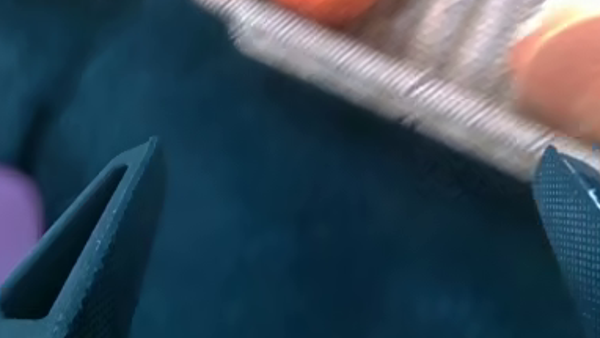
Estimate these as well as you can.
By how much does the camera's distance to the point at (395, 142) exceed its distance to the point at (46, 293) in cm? Relative to the point at (46, 293), the point at (395, 142) is further back by 19.6 cm.
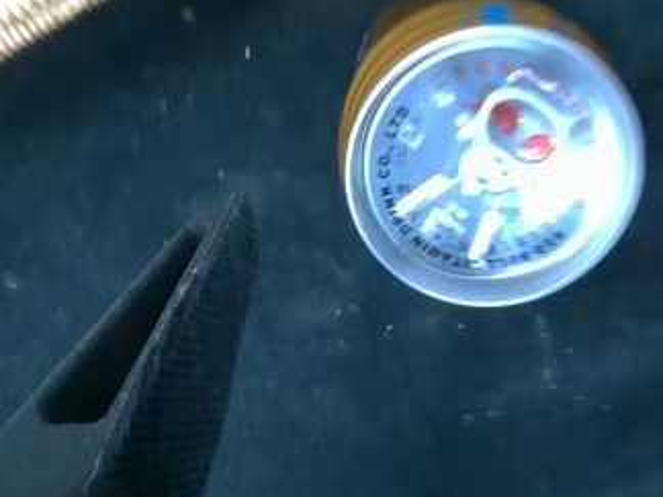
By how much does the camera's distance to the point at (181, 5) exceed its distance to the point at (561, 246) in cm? Relative to the point at (561, 246), the point at (181, 5) is further back by 7.0 cm.
